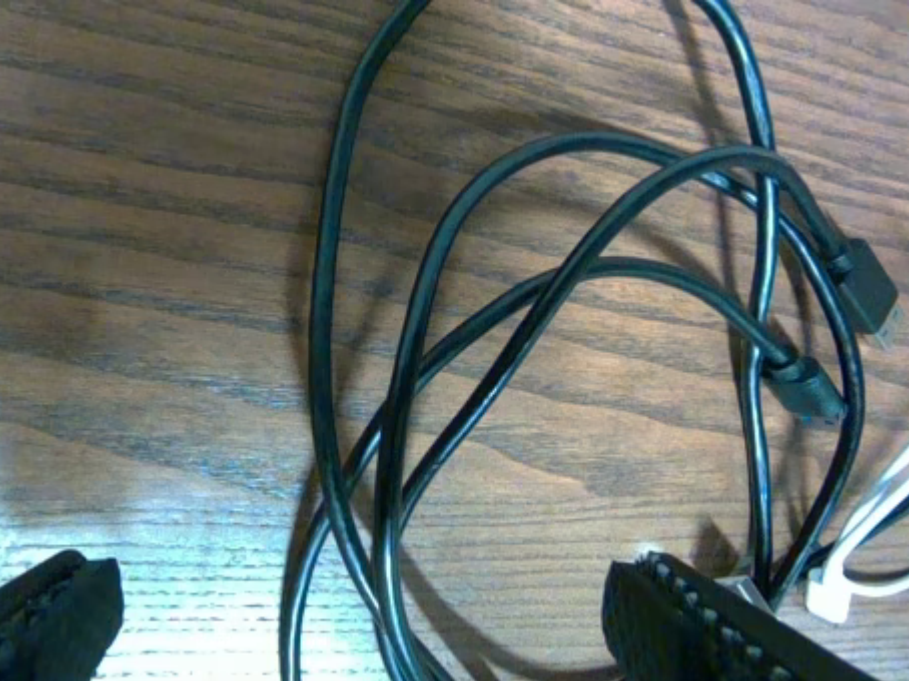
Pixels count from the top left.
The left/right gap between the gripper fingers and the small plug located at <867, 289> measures 14 cm right.
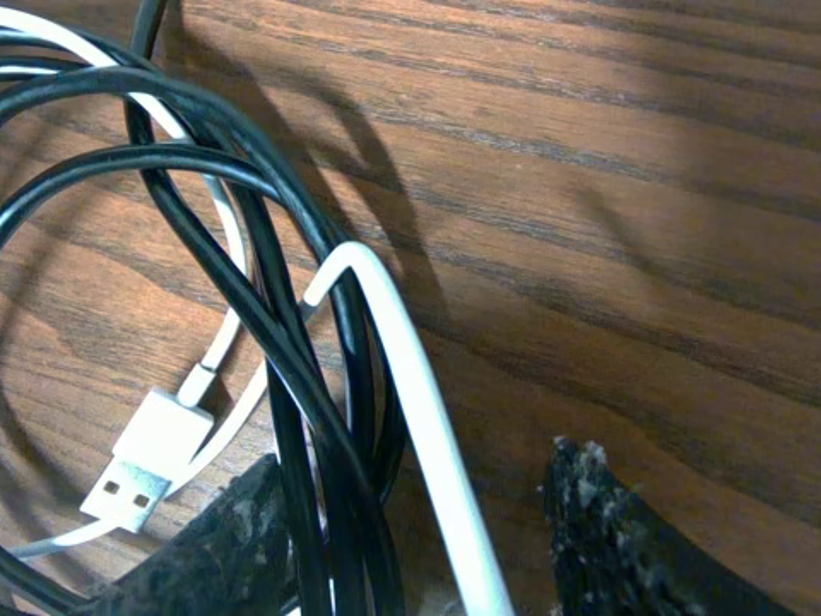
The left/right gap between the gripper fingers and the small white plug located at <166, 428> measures 5 cm left.
